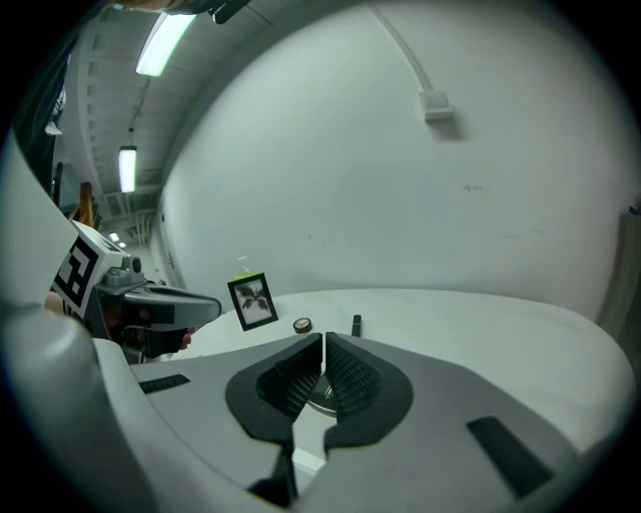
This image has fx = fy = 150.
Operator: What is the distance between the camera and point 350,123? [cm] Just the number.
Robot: 42.4
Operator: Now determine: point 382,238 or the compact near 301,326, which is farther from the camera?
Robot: point 382,238
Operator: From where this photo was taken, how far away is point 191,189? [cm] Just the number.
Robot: 109.0
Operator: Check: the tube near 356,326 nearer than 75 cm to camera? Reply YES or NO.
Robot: YES.
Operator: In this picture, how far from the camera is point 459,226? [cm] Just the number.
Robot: 37.0
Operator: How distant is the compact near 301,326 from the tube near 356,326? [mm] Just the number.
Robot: 142
